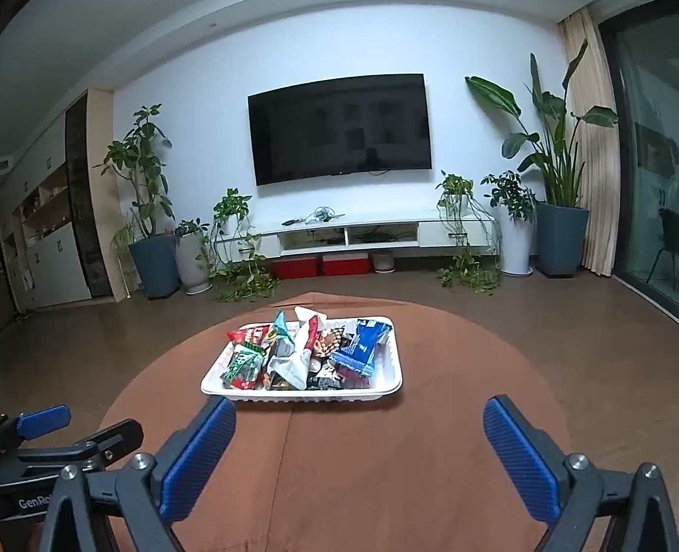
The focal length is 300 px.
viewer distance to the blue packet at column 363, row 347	40.2 centimeters.
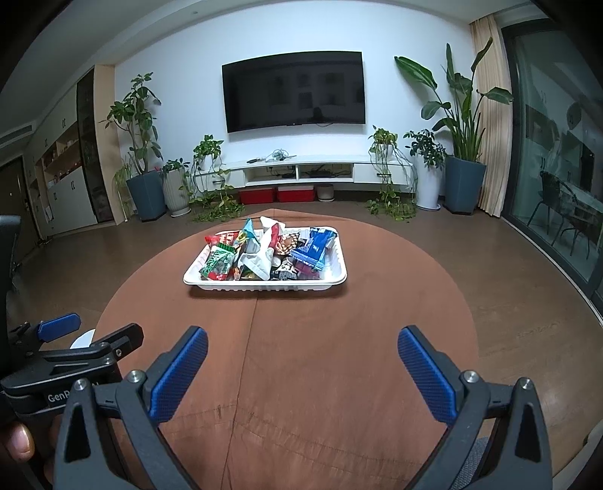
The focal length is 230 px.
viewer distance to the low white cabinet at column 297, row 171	194.6 centimeters.
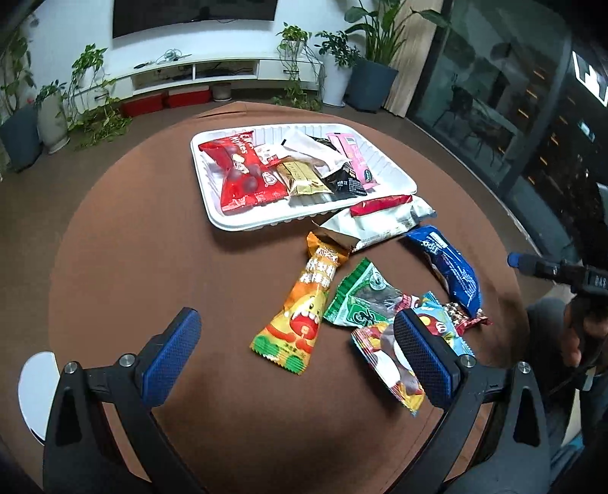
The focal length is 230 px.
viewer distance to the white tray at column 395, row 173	34.6 centimeters.
